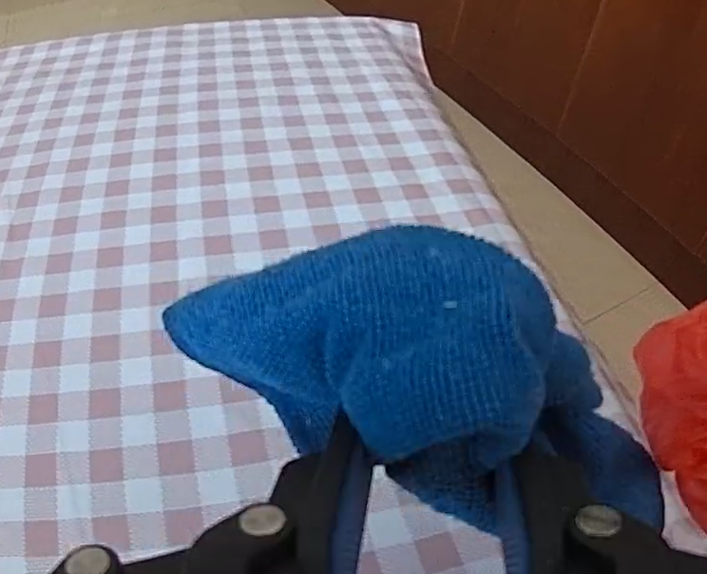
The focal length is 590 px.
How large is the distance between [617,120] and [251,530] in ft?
3.469

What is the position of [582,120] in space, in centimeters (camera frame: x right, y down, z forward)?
(43.6, -32.2, 102.5)

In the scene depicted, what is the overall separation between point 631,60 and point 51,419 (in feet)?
3.286

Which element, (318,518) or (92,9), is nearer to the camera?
(318,518)

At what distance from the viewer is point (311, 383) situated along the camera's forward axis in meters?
0.106

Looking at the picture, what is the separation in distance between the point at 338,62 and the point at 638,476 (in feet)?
1.357

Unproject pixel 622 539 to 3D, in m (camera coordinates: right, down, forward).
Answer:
(0.036, 0.035, 0.068)

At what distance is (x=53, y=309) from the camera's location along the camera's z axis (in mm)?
255

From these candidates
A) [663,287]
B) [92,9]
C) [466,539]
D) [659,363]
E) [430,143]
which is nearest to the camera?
[659,363]

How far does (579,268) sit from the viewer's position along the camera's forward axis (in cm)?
99.0

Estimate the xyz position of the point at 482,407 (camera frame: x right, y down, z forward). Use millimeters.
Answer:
(19, 19, 86)

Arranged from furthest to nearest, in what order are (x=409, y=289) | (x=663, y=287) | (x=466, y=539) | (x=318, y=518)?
(x=663, y=287) → (x=466, y=539) → (x=409, y=289) → (x=318, y=518)

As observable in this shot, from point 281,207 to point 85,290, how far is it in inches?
4.56

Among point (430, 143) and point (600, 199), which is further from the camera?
point (600, 199)

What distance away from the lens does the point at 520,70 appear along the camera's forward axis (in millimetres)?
1126

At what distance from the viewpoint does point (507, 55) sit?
3.744 feet

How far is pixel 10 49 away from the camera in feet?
1.454

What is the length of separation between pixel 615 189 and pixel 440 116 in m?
0.741

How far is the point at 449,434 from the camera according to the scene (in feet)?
0.287

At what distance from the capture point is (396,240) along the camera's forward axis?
4.42 inches

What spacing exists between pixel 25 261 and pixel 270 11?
5.486 ft

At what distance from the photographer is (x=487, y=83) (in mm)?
1229

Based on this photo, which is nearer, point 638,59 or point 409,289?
point 409,289
